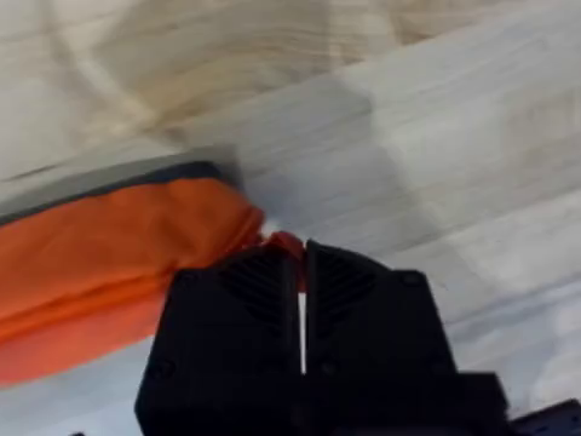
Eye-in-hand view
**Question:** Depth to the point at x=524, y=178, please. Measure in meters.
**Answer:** 0.303 meters

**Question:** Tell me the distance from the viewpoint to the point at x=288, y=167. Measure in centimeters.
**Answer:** 27.1 centimeters

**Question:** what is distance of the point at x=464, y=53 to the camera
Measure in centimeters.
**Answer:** 25.6 centimeters

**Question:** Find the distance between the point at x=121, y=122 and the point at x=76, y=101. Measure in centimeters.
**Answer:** 2.4 centimeters

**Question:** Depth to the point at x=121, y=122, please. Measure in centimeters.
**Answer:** 24.3 centimeters

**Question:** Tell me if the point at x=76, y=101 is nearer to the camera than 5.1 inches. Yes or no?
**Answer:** no

